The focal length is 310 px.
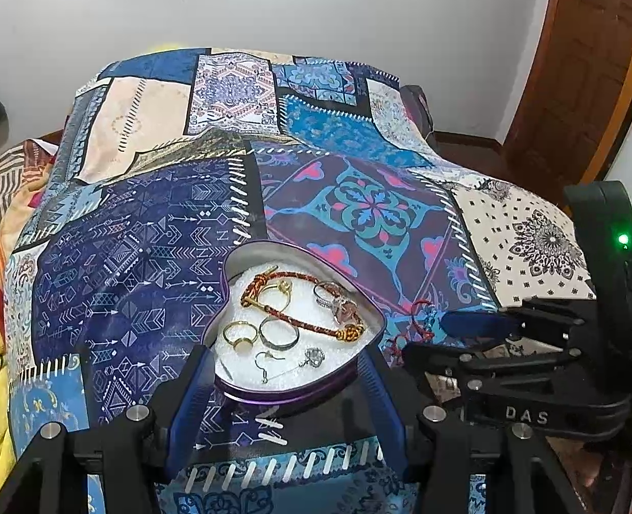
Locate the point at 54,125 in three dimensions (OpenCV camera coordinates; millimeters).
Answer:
(-1216, -655, 1003)

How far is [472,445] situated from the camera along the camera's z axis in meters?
0.06

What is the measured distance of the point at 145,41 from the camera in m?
0.94

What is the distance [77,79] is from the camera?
914 millimetres

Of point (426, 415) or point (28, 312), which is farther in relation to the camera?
point (28, 312)

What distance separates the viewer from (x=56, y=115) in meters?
0.97

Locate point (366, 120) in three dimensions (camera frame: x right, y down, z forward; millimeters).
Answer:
(116, -303, 646)

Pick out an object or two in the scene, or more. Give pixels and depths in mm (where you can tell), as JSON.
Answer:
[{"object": "patchwork bed cover", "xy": [143, 271], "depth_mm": 193}, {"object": "red-and-gold braided bracelet", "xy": [312, 325]}, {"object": "wooden door", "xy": [587, 67]}, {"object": "purple heart-shaped tin", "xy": [235, 271], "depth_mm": 181}]

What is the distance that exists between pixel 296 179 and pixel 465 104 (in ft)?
6.34

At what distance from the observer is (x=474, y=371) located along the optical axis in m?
0.13

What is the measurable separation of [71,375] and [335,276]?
0.617ft

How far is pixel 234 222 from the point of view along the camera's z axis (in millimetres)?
236

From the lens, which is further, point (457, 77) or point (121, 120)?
point (457, 77)

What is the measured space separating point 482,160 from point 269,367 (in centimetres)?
212.8

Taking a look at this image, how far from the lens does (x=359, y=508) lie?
0.12 m

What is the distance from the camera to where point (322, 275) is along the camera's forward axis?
0.19 meters

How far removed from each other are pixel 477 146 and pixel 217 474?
234.8 cm

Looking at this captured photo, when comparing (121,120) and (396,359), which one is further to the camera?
(121,120)
